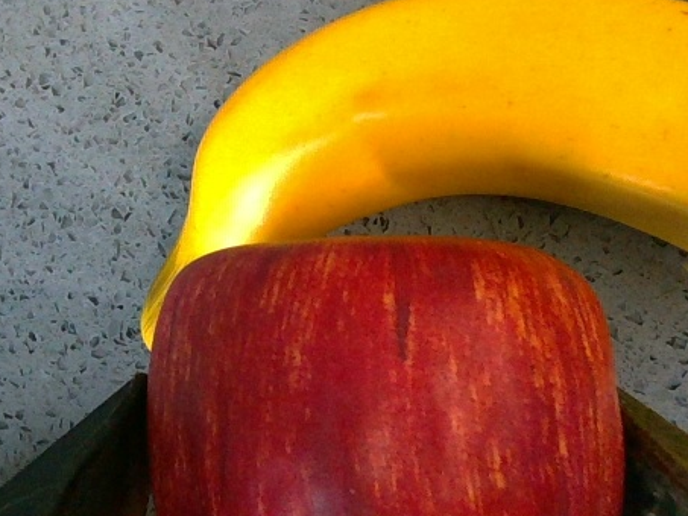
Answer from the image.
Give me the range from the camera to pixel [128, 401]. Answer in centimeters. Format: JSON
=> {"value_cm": 8.7}
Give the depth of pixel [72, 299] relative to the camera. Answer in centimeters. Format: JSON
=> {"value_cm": 14.5}
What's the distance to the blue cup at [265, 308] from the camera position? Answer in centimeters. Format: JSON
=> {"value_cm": null}
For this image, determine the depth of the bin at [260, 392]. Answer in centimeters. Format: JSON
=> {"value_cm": null}
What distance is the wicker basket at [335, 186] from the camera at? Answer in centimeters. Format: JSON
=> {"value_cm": null}
